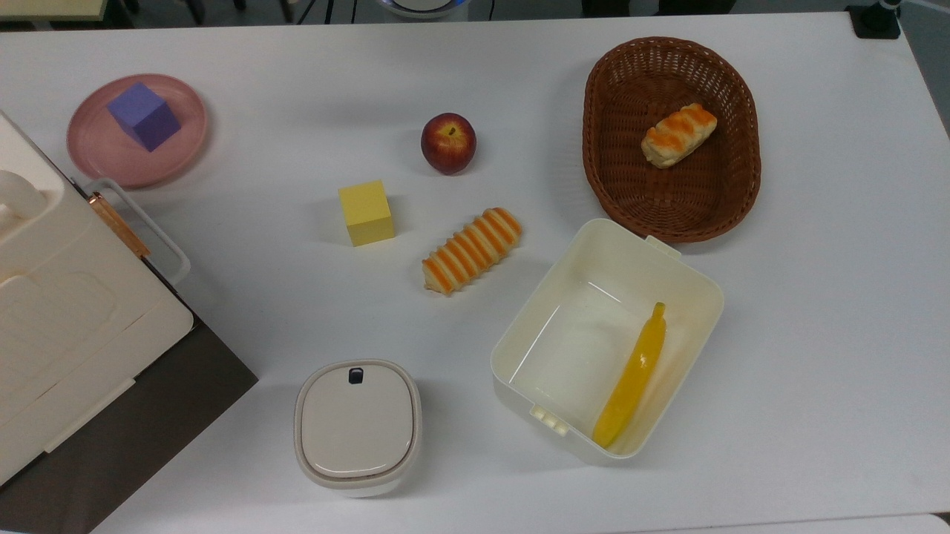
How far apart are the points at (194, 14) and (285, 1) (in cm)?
9.7
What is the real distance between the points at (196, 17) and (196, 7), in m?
0.010
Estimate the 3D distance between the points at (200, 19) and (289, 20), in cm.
9.0
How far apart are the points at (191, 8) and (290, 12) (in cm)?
9.6
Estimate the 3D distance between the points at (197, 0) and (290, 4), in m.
0.094
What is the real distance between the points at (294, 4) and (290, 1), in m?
0.005
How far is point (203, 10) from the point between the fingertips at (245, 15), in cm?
4.2
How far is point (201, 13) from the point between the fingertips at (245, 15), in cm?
4.3
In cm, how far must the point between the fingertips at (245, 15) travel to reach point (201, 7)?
4.3
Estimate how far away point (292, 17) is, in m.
0.687
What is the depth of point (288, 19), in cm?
68.4
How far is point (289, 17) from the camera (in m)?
0.681
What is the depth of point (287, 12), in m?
0.675
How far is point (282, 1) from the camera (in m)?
0.661
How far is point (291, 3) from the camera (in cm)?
67.0
